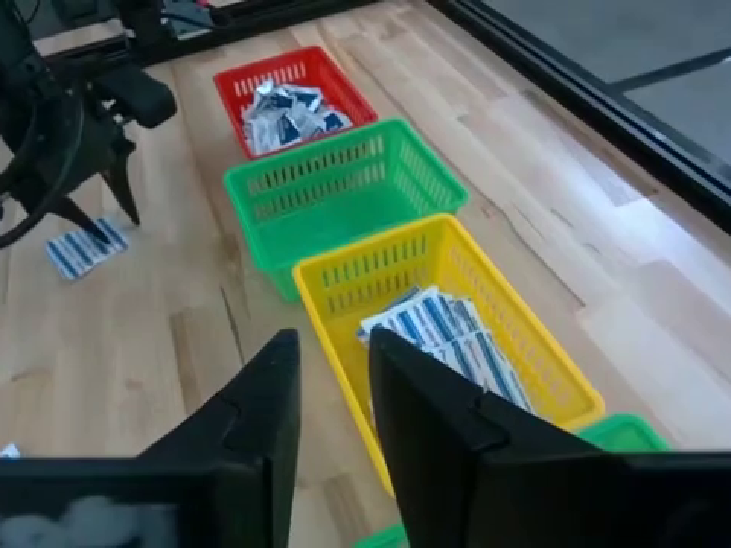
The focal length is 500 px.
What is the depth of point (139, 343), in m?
0.365
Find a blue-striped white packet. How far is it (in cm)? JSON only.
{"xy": [78, 251], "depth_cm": 43.2}
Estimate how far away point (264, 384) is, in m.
0.077
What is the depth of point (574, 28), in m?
2.217
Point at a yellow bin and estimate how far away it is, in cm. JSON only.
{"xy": [427, 253], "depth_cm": 34.1}
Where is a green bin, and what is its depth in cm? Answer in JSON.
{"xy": [363, 181], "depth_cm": 42.8}
